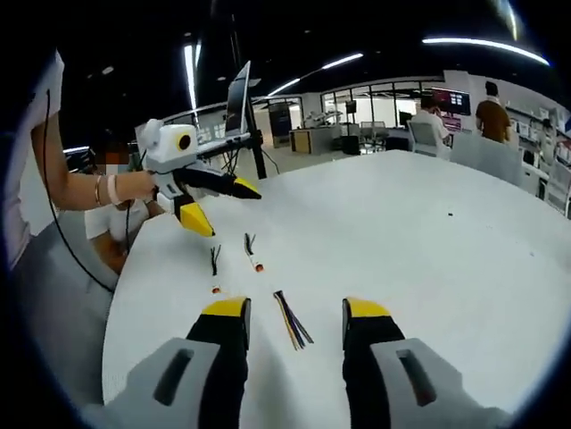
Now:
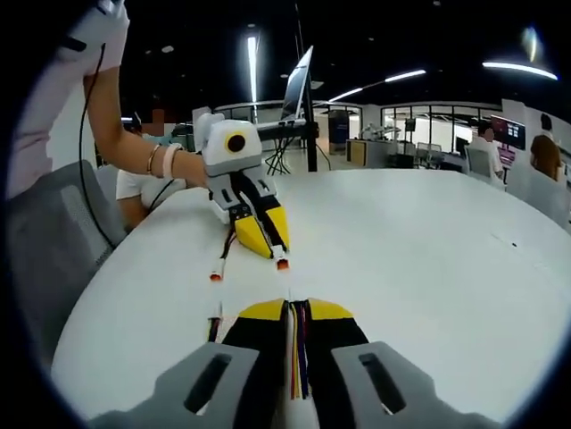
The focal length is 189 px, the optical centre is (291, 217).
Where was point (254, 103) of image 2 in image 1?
[194, 110]
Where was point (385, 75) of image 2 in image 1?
[323, 63]
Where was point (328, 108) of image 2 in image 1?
[268, 103]
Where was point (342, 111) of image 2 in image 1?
[281, 103]
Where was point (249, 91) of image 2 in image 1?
[189, 99]
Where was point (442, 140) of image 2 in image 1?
[385, 116]
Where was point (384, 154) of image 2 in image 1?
[329, 138]
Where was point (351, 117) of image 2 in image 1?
[291, 108]
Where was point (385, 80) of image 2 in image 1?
[323, 68]
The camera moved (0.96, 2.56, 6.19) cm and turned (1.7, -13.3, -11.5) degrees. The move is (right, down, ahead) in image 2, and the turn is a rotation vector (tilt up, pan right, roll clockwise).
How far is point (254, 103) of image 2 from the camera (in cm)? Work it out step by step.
Same point in image 1: (194, 110)
Lens distortion: too large to triangulate
Estimated depth ≈ 489.9 cm
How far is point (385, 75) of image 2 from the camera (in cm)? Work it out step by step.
Same point in image 1: (323, 63)
Lens distortion: too large to triangulate
Estimated depth ≈ 330.1 cm
